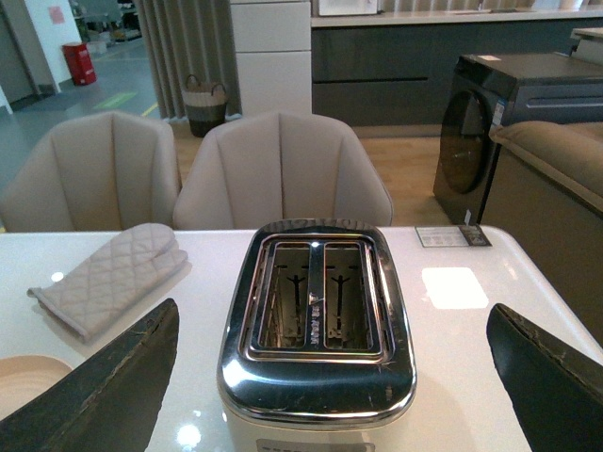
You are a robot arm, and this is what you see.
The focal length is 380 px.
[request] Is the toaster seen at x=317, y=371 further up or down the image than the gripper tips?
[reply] In the image, the toaster seen at x=317, y=371 appears further down.
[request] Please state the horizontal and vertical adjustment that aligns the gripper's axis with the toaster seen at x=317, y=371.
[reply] You'd move 0.003 metres right and 0.153 metres down.
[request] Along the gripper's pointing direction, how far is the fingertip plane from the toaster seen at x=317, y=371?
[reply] I'd say 0.106 metres.
